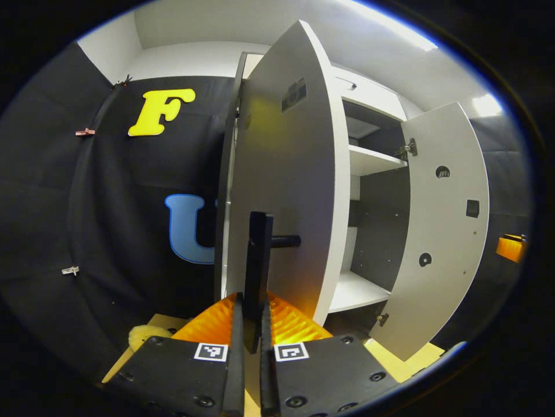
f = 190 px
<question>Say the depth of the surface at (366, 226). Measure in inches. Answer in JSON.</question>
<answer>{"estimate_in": 26.2}</answer>
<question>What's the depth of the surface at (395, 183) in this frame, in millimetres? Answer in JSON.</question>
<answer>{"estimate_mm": 514}</answer>
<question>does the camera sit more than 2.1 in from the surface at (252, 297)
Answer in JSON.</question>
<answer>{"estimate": true}</answer>
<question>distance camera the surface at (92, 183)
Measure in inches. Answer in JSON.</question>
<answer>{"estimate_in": 19.6}</answer>
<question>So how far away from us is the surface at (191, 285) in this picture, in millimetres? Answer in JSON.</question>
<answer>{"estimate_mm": 662}</answer>
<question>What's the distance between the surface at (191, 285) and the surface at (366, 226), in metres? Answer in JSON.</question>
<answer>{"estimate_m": 0.770}</answer>
